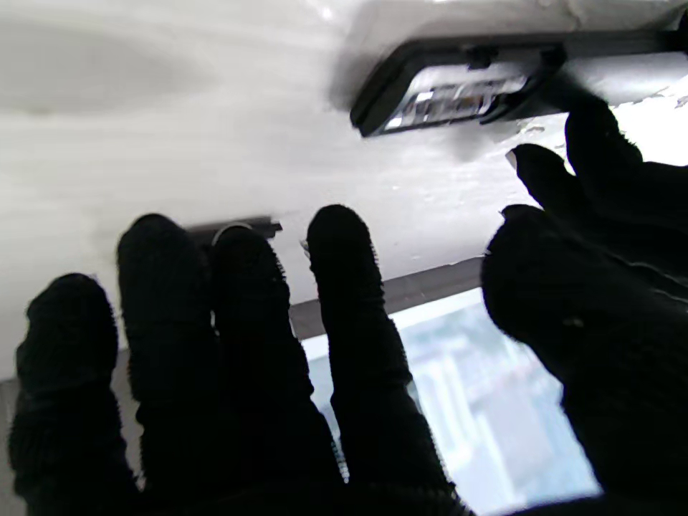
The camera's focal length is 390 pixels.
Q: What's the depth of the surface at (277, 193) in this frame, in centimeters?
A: 17 cm
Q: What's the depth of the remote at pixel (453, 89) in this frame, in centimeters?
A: 12 cm
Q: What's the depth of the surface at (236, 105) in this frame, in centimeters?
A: 10 cm
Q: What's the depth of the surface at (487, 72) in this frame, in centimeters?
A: 12 cm
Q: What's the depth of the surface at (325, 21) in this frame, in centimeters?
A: 9 cm
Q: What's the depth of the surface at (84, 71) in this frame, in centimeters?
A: 8 cm
